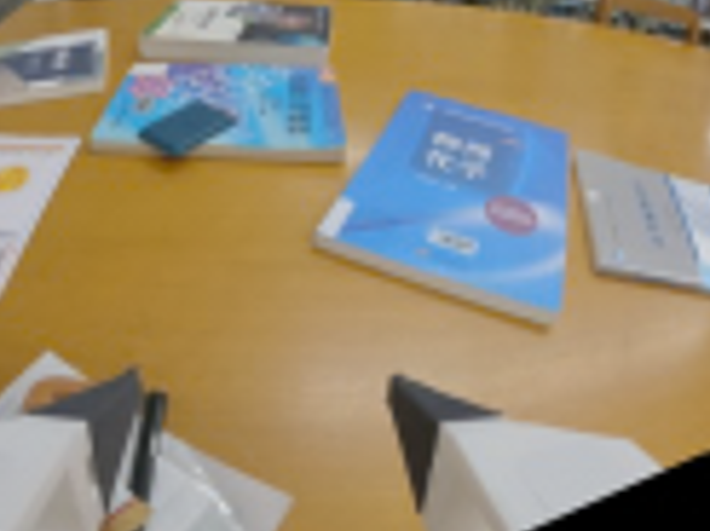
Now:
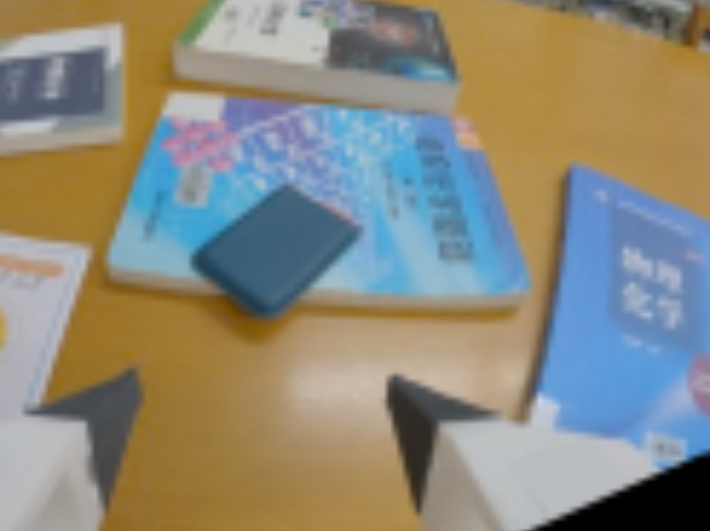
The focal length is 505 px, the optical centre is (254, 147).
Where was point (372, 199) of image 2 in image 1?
[250, 106]
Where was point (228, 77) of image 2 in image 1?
[171, 52]
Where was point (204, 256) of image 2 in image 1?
[144, 131]
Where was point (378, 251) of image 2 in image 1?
[248, 129]
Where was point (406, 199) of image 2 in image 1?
[273, 105]
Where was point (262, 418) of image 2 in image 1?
[168, 204]
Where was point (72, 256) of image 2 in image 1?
[69, 142]
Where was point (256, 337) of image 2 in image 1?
[170, 172]
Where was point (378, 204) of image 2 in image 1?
[253, 109]
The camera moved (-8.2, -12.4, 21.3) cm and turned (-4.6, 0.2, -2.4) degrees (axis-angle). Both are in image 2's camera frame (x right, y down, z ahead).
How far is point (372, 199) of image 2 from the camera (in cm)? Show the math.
In image 1: (250, 106)
Lens distortion: small
Corrected for the turn = (250, 106) rotated by (4.6, -0.2, 2.4) degrees = (251, 65)
Shift in y = 65 − 199 = -134 px
Pixels from centre = 65 − 147 = -82 px
Depth = (focal length × move down − pixels from centre × move ahead) / shift = (505 × (-12.4) − (-82) × 21.3) / (-134) = (-6262 − (-1746.6)) / (-134) = -4515.4 / (-134) = 33.7 cm
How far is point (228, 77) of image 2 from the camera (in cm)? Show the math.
In image 1: (171, 52)
Lens distortion: small
Corrected for the turn = (171, 52) rotated by (4.6, -0.2, 2.4) degrees = (173, 6)
Shift in y = 6 − 77 = -71 px
Pixels from centre = 6 − 147 = -141 px
Depth = (focal length × move down − pixels from centre × move ahead) / shift = (505 × (-12.4) − (-141) × 21.3) / (-71) = (-6262 − (-3003.3)) / (-71) = -3258.7 / (-71) = 45.9 cm
